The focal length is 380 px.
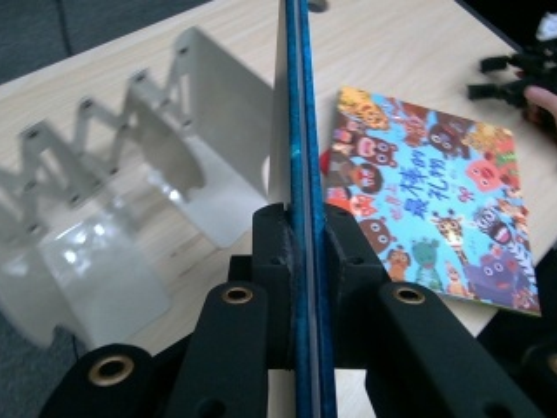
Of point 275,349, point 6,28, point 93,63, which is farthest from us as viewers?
point 6,28

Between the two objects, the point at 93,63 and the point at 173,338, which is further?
the point at 93,63

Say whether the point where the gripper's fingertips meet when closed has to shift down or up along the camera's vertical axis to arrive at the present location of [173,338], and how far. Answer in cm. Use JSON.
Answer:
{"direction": "down", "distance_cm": 12.5}

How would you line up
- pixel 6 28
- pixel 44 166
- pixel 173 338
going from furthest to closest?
pixel 6 28 → pixel 173 338 → pixel 44 166

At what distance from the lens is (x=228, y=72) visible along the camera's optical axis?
0.34 m

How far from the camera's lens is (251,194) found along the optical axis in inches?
18.23

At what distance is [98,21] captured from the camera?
55.03 inches

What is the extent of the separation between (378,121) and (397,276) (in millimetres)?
214

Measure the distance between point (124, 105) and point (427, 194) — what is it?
35.8 centimetres

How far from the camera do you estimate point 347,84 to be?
1.879 feet

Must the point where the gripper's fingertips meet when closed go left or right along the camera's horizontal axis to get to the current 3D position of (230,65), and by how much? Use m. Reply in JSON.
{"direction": "left", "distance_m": 0.049}

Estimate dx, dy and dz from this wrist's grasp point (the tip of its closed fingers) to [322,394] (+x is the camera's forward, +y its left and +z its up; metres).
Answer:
(-0.042, -0.003, -0.027)

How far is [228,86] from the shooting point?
358 millimetres

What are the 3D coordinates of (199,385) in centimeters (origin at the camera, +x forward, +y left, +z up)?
(5.0, 1.1, -2.4)

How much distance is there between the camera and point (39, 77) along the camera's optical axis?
0.48 metres

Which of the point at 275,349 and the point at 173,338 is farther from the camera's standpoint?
the point at 173,338

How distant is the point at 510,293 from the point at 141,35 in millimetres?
587

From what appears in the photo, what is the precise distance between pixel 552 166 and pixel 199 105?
0.53 meters

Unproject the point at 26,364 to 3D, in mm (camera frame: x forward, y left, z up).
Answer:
(889, 611, -378)

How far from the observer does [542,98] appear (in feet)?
1.75

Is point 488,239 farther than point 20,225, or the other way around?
point 488,239

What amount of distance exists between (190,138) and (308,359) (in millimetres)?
437

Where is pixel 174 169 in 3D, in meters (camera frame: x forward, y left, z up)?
(0.379, 0.105, 0.040)

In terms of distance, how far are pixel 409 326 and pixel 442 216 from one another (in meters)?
0.43

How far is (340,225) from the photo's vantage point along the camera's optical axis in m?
0.09

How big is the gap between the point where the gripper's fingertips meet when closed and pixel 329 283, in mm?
33

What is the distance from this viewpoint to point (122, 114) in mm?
352
